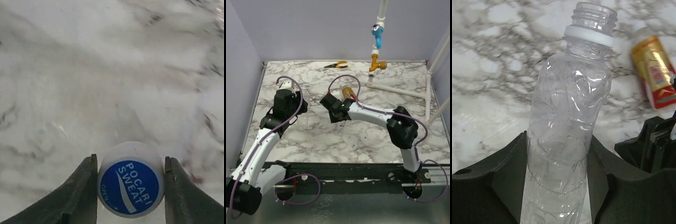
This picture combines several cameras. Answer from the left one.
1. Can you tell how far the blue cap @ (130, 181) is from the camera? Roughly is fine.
0.13 m.
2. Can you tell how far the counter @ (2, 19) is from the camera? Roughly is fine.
0.17 m.
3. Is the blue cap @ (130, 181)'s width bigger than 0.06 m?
No.
